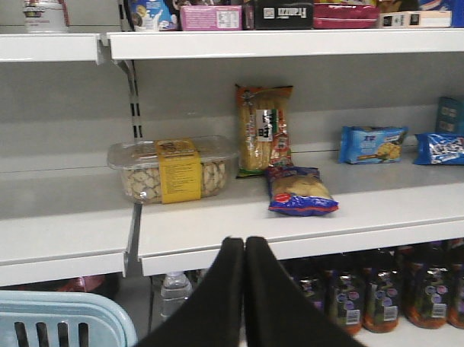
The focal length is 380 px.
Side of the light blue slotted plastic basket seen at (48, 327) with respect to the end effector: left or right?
Left
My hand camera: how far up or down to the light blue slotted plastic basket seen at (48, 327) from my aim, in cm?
16.4 cm down
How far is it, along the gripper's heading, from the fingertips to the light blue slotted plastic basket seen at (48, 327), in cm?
14.8 cm
